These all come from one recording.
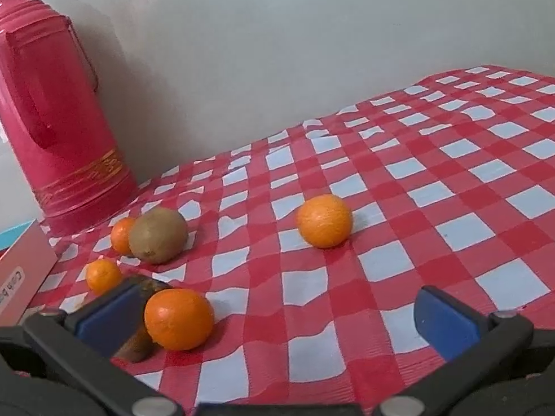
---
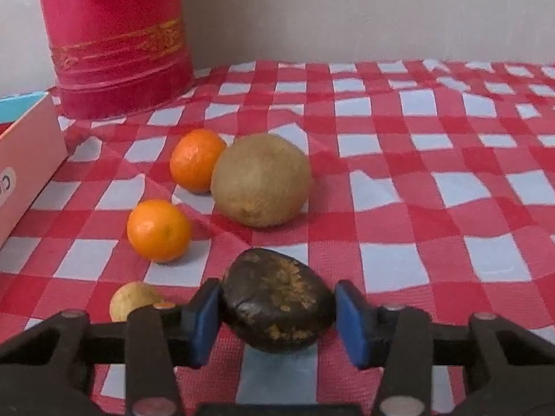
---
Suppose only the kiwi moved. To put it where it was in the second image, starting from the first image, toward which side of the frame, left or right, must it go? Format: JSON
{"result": "right"}
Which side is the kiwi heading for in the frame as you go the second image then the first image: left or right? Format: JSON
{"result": "left"}
